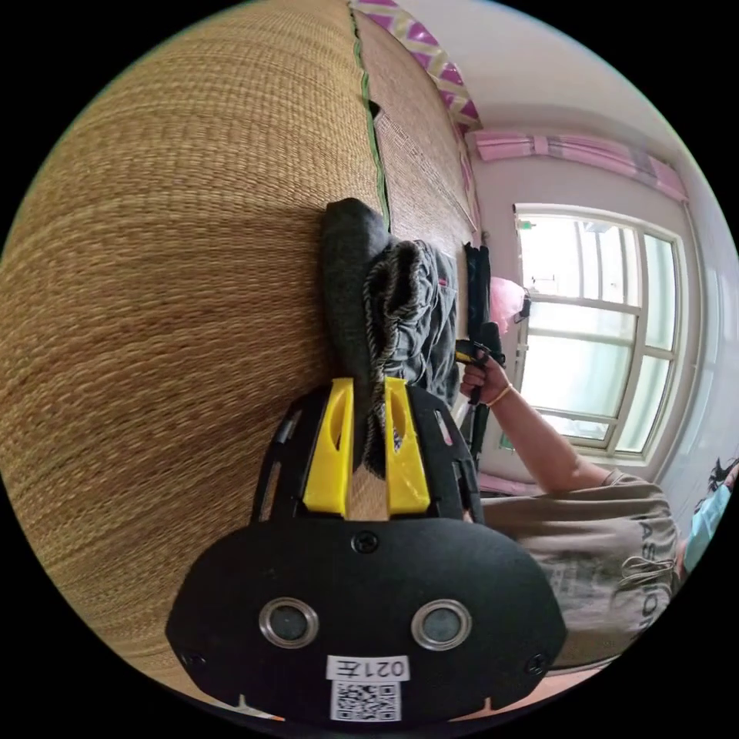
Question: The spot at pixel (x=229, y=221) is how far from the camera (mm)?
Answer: 119 millimeters

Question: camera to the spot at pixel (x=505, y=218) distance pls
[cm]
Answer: 148 centimeters

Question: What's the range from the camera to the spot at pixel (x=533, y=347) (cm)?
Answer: 189 centimeters

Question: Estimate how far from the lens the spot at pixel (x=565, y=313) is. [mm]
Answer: 1630 millimeters

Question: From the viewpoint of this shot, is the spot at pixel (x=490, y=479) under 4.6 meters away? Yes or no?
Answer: yes

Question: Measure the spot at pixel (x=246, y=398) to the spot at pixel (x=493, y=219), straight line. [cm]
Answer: 235 centimeters

